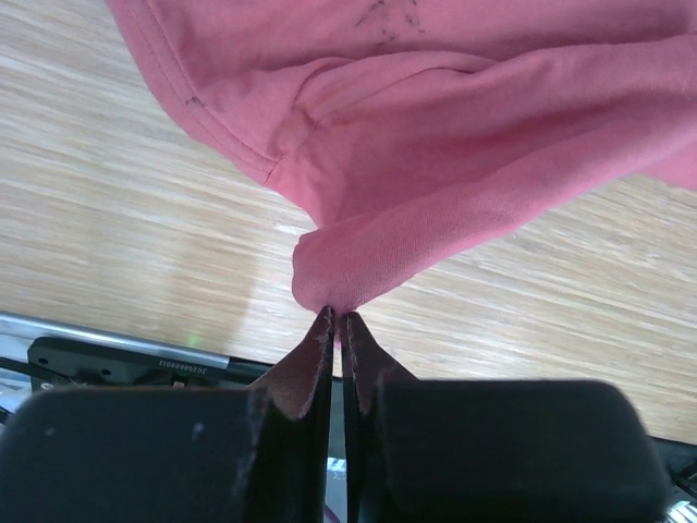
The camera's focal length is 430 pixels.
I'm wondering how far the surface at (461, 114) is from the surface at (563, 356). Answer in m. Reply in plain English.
The surface at (563, 356) and the surface at (461, 114) sit about 0.220 meters from each other.
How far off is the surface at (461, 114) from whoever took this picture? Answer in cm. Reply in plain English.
The surface at (461, 114) has a depth from the camera of 20.1 centimeters.
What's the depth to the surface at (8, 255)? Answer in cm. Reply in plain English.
The camera is separated from the surface at (8, 255) by 24.8 centimeters.
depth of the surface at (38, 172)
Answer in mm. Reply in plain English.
The camera sees the surface at (38, 172) at a depth of 218 millimeters.
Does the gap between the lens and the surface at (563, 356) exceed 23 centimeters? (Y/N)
Y.
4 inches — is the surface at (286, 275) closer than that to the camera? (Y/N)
N.
